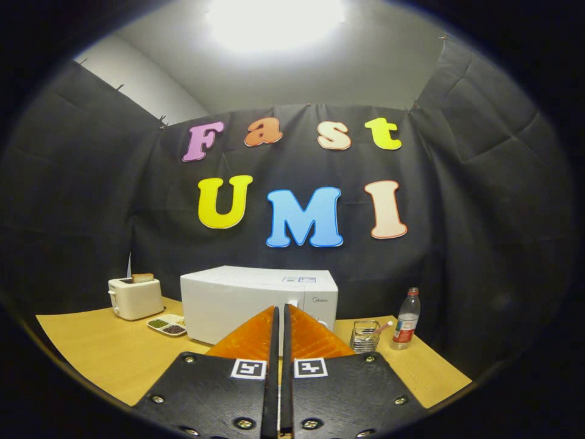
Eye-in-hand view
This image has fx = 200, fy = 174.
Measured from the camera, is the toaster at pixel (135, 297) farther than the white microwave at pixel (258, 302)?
yes
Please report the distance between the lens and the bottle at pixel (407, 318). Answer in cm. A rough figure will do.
roughly 39 cm
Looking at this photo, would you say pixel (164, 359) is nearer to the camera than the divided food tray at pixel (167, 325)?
yes
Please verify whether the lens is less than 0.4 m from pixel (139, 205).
no
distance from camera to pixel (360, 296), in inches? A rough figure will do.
roughly 29 in
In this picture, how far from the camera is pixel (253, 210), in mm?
roughly 953 mm
